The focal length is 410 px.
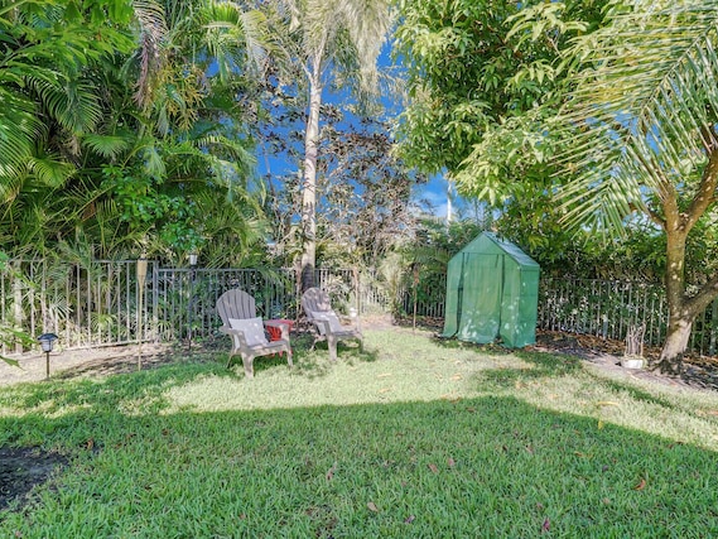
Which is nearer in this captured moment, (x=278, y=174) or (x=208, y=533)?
(x=208, y=533)

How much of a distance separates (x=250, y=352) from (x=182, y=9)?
18.5ft

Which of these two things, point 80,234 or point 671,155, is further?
point 80,234

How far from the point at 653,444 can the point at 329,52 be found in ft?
31.1

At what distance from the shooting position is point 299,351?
23.0ft

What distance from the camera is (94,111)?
5.69 m

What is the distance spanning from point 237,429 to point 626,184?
3714 mm

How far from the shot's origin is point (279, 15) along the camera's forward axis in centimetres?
963

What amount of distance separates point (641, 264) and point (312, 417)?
710cm

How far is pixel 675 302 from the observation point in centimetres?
578

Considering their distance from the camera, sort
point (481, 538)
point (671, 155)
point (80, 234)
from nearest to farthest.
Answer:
1. point (481, 538)
2. point (671, 155)
3. point (80, 234)

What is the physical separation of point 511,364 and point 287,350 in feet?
11.4

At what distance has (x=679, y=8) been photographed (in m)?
2.54

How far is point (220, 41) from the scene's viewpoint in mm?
6918

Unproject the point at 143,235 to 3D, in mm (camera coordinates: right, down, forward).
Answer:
(-3720, -589, 7265)

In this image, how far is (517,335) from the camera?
25.0 feet

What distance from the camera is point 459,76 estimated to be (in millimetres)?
5419

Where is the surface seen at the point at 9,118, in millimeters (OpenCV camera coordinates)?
(-2195, -953, 2679)

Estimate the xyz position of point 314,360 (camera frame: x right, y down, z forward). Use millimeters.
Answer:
(-679, 1419, 6437)

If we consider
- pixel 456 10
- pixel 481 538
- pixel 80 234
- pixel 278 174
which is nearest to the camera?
pixel 481 538

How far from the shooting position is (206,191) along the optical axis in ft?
24.2

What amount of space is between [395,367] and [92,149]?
17.3ft

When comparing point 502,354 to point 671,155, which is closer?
point 671,155
